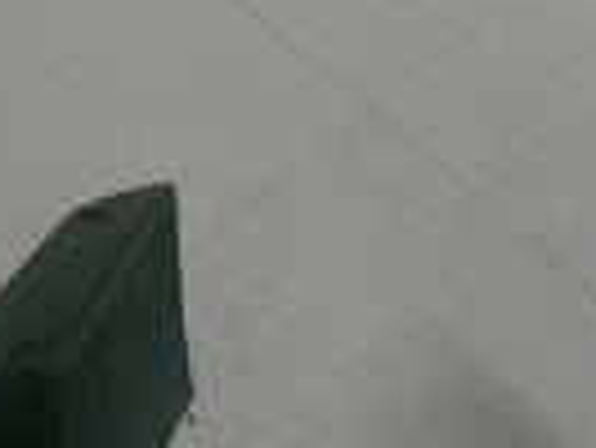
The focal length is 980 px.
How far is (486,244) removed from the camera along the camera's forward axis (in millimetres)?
155

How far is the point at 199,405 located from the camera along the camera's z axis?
5.64 inches

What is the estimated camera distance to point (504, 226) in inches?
6.18

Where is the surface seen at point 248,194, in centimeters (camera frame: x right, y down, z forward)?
(-0.8, -0.5, 16.1)

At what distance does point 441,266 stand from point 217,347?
0.037 meters

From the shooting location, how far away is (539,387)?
5.61 inches

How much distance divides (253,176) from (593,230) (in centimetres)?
5.7

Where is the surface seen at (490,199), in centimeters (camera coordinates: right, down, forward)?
(3.2, -0.4, 15.9)

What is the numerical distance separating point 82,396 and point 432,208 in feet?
0.312

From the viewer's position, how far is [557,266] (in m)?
0.153

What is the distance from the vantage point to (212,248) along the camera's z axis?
15.6 cm

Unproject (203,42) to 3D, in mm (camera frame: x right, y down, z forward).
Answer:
(-17, -33, 178)

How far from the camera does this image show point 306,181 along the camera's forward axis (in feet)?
0.533

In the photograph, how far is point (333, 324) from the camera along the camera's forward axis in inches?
5.87

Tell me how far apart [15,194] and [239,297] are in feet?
0.137

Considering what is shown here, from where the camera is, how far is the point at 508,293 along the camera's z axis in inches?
5.93

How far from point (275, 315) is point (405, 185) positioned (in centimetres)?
3.1

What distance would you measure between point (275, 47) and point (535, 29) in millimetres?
48
